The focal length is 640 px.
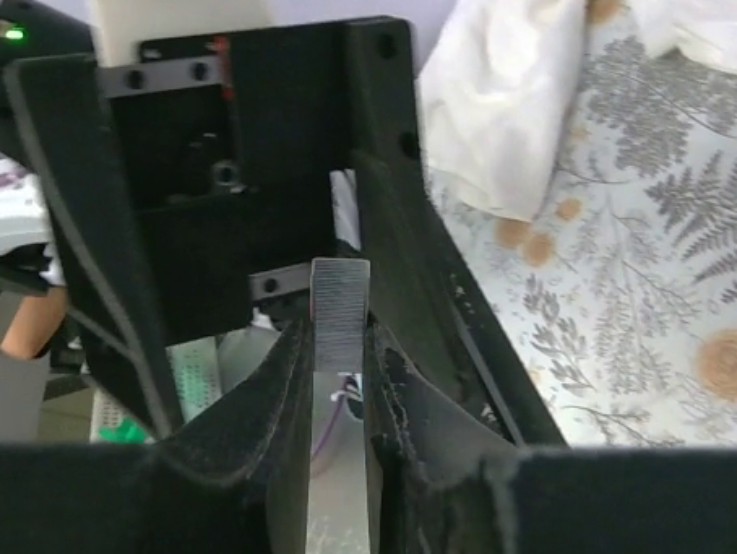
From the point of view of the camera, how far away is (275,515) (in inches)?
2.44

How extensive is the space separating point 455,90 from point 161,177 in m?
0.467

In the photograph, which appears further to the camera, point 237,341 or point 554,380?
point 237,341

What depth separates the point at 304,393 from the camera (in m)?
0.106

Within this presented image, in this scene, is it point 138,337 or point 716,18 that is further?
point 716,18

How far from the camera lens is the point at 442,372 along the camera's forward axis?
0.598 ft

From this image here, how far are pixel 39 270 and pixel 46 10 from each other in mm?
325

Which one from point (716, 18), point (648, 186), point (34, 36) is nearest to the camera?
point (34, 36)

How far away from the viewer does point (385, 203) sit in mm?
195

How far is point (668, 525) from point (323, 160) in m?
0.194

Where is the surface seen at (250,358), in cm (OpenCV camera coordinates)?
(-15.9, 10.9, 85.8)

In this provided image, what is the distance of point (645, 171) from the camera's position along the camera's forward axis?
45.5 cm

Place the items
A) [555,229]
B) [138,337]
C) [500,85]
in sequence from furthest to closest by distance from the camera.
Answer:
[500,85] → [555,229] → [138,337]

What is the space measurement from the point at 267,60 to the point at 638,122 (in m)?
0.363

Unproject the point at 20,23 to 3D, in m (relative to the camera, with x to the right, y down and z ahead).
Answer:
(-0.130, -0.095, 0.227)

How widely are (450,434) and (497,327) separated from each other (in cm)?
46.5

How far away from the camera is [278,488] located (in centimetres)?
6.5

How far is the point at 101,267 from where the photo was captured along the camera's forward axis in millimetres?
162

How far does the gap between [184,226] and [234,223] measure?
17mm

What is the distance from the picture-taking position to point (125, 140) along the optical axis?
198 millimetres

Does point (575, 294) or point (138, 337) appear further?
point (575, 294)

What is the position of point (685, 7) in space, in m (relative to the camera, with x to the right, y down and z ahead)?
(0.211, -0.179, 0.420)

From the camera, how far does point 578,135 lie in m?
0.517
